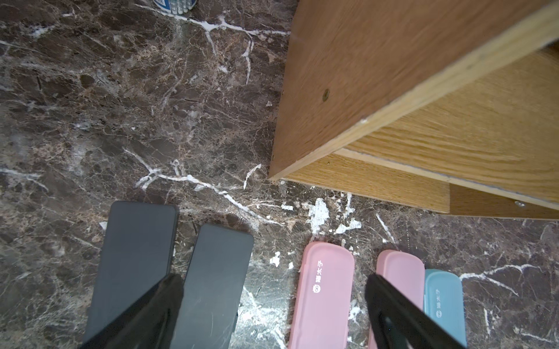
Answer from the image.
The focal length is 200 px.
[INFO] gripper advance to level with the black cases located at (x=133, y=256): 9cm.
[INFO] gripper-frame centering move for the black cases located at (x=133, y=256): Left 15cm, down 8cm.
